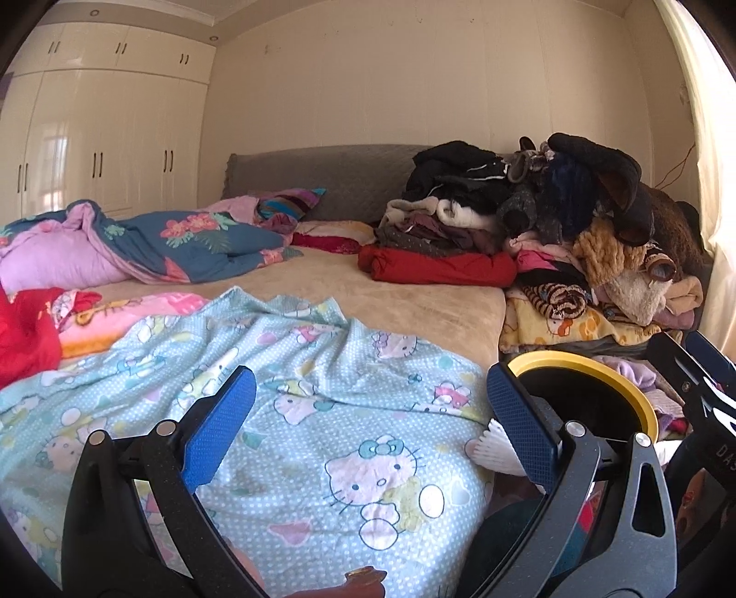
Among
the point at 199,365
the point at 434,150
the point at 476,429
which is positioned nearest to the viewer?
the point at 476,429

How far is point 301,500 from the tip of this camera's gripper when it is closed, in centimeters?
16.1

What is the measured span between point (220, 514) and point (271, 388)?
0.627ft

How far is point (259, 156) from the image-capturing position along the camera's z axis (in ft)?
6.290

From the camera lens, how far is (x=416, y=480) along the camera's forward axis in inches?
8.56

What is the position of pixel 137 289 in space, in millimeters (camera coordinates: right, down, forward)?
(-717, -11, 667)

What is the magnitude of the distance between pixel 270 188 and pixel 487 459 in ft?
6.585

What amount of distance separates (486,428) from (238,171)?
2.339 m

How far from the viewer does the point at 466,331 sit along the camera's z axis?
552mm

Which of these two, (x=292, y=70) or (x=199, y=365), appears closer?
(x=199, y=365)

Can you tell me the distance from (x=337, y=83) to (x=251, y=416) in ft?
7.155

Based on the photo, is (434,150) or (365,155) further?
(365,155)

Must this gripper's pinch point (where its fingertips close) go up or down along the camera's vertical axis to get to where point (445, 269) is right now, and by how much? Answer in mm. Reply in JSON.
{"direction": "up", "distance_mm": 107}

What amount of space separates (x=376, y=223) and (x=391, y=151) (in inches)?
18.49

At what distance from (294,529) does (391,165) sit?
164.5 centimetres

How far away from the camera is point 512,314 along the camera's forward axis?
0.860 meters

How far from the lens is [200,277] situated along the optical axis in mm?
764

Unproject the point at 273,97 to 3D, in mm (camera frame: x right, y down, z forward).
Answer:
(-803, -1664, 1901)

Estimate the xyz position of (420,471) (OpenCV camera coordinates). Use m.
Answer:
(0.050, 0.170, 0.228)

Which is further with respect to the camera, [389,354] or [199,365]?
[389,354]

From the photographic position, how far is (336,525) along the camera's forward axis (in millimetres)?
166

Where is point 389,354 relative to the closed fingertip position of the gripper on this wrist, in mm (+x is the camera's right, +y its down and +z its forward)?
(34, 61, 298)

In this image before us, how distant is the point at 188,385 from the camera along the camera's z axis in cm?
28.8

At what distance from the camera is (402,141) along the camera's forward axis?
163.5 cm

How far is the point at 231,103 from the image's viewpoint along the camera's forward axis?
6.825 feet

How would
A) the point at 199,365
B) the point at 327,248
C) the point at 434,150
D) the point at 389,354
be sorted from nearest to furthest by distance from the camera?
the point at 199,365 → the point at 389,354 → the point at 434,150 → the point at 327,248

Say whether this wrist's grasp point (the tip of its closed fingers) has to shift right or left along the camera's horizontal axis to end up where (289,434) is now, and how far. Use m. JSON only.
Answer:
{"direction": "left", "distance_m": 0.083}
